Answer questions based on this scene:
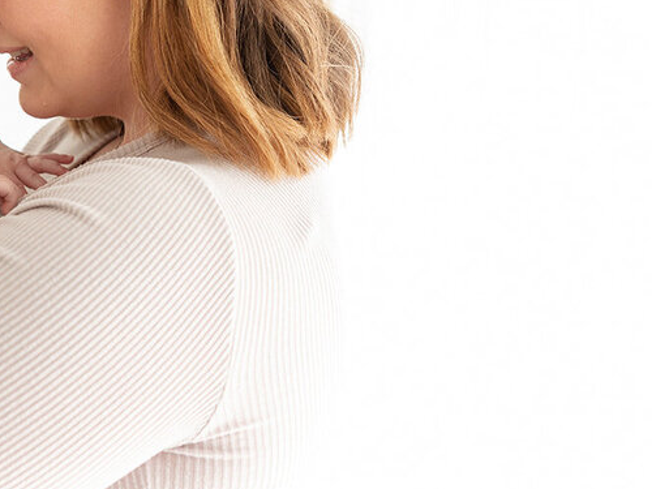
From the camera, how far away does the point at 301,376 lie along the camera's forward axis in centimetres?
99

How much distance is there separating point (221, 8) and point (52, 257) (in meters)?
0.34

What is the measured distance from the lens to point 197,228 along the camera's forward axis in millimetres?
891

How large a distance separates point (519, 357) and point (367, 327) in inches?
20.6

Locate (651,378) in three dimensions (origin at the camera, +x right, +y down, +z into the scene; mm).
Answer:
(264, 108, 958)

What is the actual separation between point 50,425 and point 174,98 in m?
0.33

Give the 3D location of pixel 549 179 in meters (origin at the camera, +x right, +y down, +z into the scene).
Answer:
(0.21, -0.06, 1.11)

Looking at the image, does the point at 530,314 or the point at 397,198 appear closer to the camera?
the point at 530,314

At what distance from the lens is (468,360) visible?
133cm

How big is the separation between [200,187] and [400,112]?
65 cm

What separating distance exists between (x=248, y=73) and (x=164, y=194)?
240 millimetres

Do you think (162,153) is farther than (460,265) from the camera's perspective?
No

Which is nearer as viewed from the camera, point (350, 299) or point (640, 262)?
point (640, 262)

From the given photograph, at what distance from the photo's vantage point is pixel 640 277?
3.17 ft

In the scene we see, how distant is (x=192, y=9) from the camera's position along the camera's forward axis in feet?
3.36

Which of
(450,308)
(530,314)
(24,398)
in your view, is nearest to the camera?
(24,398)

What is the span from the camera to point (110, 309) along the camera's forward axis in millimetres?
844

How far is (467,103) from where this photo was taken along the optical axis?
1326 mm

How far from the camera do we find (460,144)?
4.40 feet

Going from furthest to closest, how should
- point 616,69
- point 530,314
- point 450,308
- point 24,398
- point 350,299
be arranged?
point 350,299 > point 450,308 > point 530,314 > point 616,69 > point 24,398

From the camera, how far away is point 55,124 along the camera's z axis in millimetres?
1591

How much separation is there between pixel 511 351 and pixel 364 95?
573 millimetres

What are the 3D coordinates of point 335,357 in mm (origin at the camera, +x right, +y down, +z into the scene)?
(8, 102, 1046)
